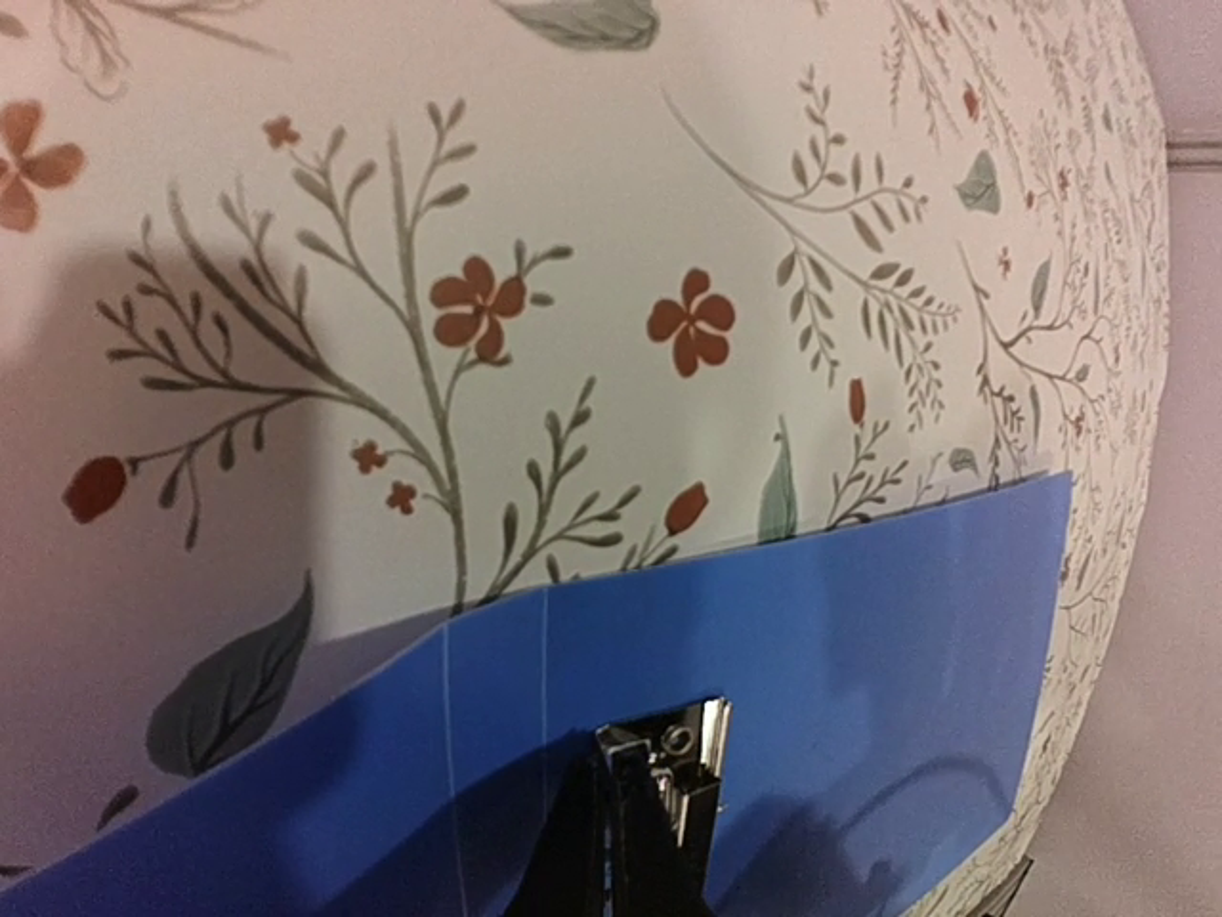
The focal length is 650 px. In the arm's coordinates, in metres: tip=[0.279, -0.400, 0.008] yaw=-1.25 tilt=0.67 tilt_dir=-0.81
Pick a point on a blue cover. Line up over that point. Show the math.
Blue cover: pixel (875, 650)
Where the gripper would land: (583, 765)
Offset right in the picture: about 0.083 m
Offset up in the picture: about -0.004 m
Picture right, in the arm's axes = (cos(yaw), sin(yaw)) = (cos(-1.25), sin(-1.25)) = (0.315, -0.949)
Picture up, in the arm's axes = (-sin(yaw), cos(yaw)) = (0.949, 0.315)
Move = offset right * picture right + offset up * picture up = 0.083 * (0.315, -0.949) + (-0.004) * (0.949, 0.315) = (0.022, -0.080) m
Goal = tip + move = (0.279, -0.400) + (0.022, -0.080) = (0.301, -0.480) m
Distance to move = sqrt(0.022^2 + (-0.080)^2) = 0.083 m
Lined up to begin with (within 0.02 m)? 0.083 >= 0.02, so no
